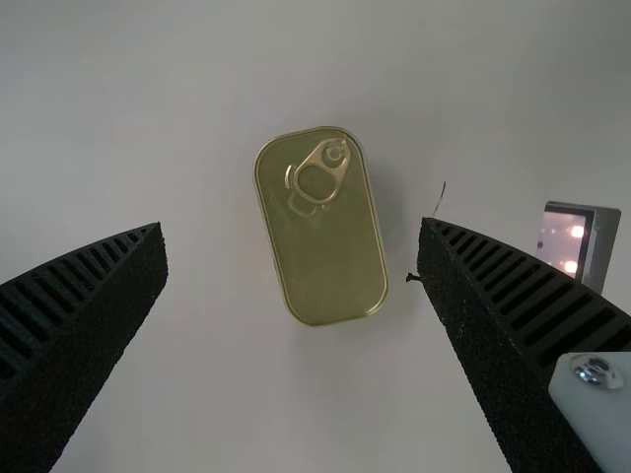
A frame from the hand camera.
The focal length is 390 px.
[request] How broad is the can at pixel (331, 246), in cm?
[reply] 5.5cm
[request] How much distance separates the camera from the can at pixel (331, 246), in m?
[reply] 0.201m
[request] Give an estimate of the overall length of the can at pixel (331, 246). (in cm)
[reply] 10.1cm
